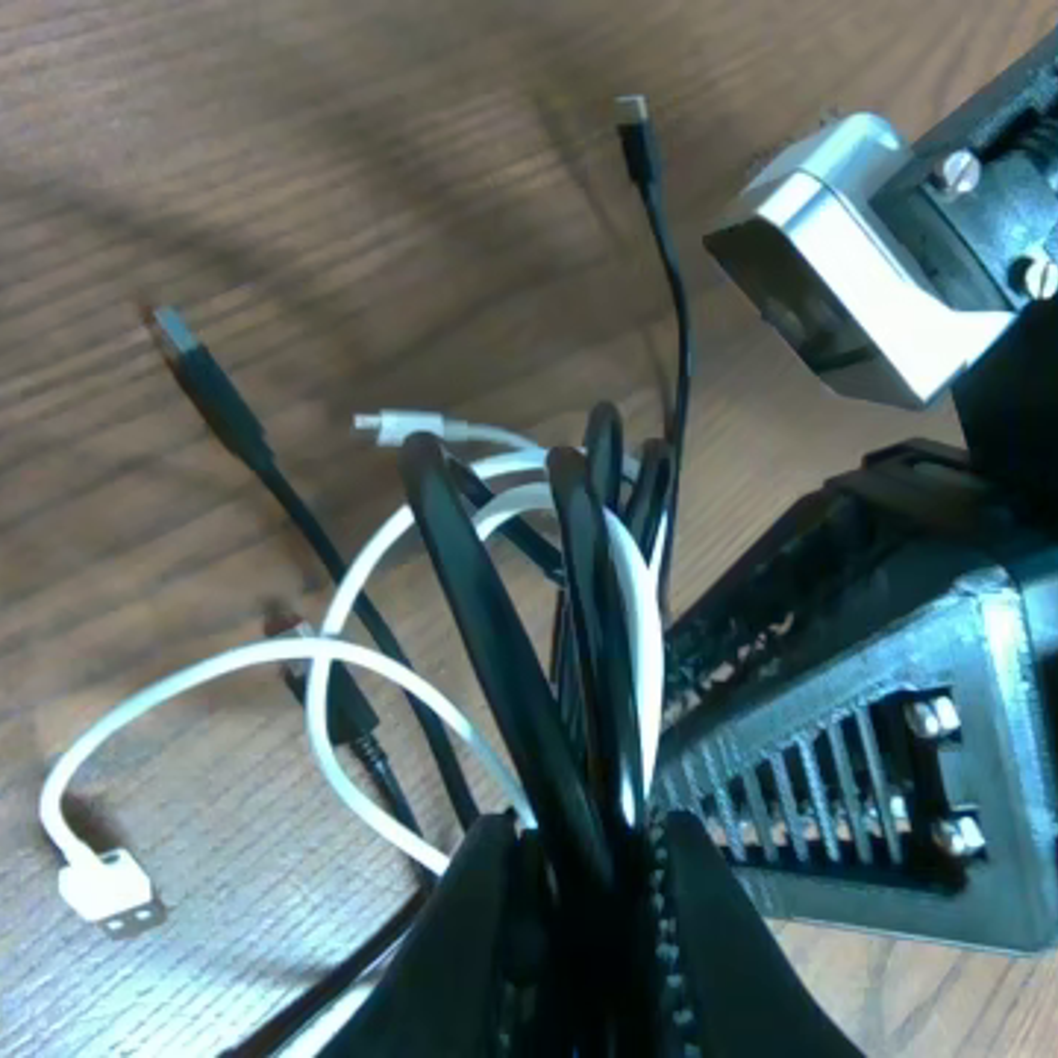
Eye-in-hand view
The overall length of the plug at (104, 886) works out to 0.02 m.
The picture puts the plug at (104, 886) at a depth of 0.21 m.
